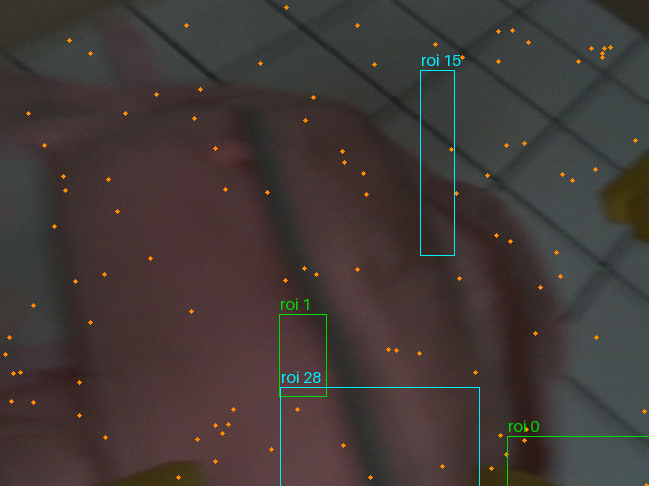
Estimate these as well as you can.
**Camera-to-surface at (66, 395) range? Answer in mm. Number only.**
241

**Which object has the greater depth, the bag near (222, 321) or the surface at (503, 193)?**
surface at (503, 193)

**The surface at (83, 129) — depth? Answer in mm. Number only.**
320

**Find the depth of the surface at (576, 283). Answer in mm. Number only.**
419

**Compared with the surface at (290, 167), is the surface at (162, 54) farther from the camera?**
Yes

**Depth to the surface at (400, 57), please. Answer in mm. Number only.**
507

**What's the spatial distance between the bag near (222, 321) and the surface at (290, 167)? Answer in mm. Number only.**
78

